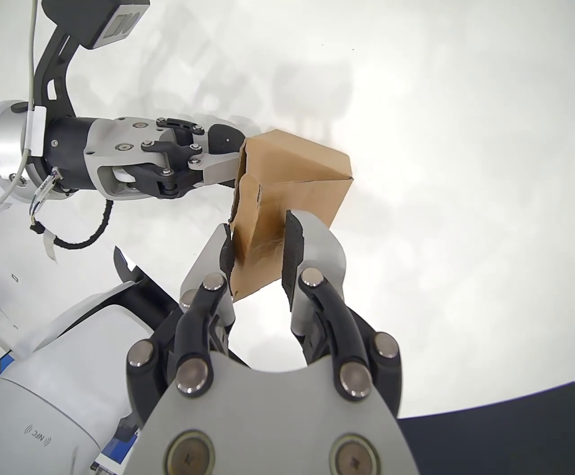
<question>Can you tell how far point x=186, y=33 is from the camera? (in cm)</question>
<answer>Somewhere near 19.9cm.</answer>
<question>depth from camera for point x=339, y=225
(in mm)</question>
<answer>It's 253mm away.</answer>
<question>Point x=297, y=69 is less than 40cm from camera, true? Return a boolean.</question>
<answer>true</answer>
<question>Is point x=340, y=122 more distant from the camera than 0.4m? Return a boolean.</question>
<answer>false</answer>
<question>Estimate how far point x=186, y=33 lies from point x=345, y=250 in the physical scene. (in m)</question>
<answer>roughly 0.286m</answer>
